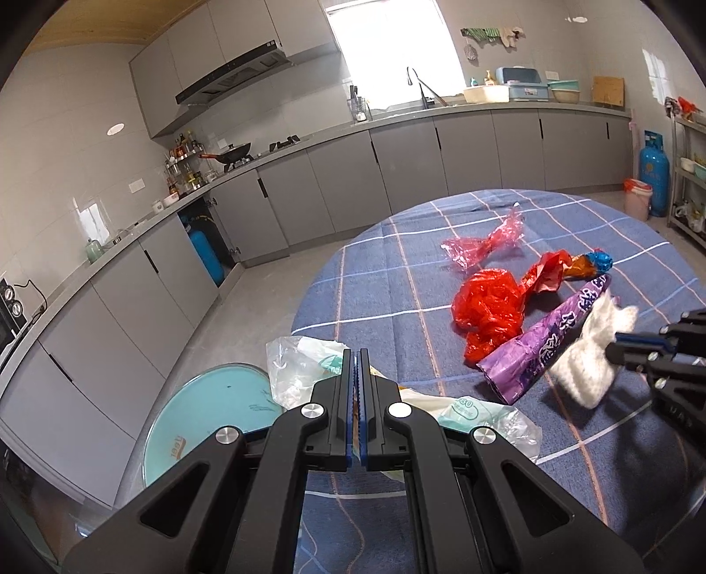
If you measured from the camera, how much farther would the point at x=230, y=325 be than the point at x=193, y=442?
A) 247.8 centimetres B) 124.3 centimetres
B
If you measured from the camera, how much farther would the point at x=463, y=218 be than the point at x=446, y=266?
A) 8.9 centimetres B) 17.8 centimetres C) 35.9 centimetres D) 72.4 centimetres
A
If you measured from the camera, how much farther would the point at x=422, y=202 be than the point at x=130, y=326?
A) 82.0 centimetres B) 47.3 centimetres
A
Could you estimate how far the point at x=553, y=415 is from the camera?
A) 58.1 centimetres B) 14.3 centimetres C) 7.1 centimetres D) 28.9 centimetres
B
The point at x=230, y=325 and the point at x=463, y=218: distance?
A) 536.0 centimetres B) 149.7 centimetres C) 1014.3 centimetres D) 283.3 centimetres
B
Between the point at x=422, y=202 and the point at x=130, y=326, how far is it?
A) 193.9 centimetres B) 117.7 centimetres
A
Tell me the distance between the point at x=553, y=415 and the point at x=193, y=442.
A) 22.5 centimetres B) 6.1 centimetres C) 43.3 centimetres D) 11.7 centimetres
C
